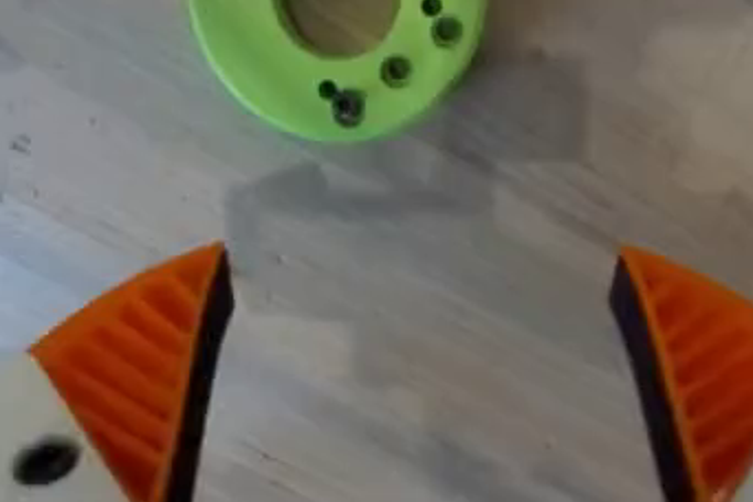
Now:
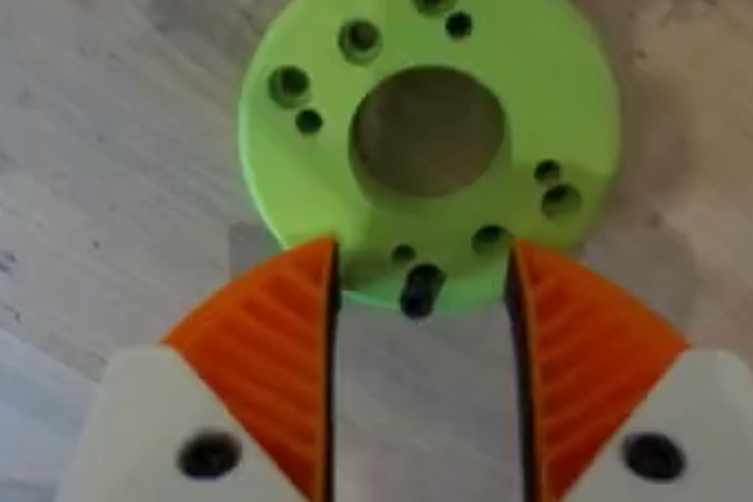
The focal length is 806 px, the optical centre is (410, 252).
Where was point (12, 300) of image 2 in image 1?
[31, 177]
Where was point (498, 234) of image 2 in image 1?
[404, 66]
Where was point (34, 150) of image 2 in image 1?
[37, 45]
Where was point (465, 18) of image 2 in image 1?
out of view
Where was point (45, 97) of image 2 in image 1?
[42, 0]
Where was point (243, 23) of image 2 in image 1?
out of view
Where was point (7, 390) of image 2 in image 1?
[34, 259]
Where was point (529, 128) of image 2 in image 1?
out of view
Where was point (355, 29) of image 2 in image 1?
out of view
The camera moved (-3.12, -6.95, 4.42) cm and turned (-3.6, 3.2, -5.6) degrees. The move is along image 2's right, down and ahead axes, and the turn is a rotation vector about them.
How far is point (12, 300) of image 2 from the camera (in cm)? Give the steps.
Same point in image 1: (31, 177)
Lens distortion: small
With the camera's turn undone = (31, 177) rotated by (3.6, -3.2, 5.6) degrees = (-17, 82)
Disparity in y = 82 − 300 = -218 px
Pixels from centre = 82 − 252 = -170 px
Depth = (focal length × move down − pixels from centre × move ahead) ÷ disparity = (806 × (-6.95) − (-170) × 4.42) ÷ (-218) = (-5601.7 − (-751.4)) ÷ (-218) = -4850.3 ÷ (-218) = 22.2 cm
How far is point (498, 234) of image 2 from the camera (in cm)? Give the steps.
Same point in image 1: (404, 66)
Lens distortion: small
With the camera's turn undone = (404, 66) rotated by (3.6, -3.2, 5.6) degrees = (380, 10)
Disparity in y = 10 − 234 = -224 px
Pixels from centre = 10 − 252 = -242 px
Depth = (focal length × move down − pixels from centre × move ahead) ÷ disparity = (806 × (-6.95) − (-242) × 4.42) ÷ (-224) = (-5601.7 − (-1069.64)) ÷ (-224) = -4532.06 ÷ (-224) = 20.2 cm
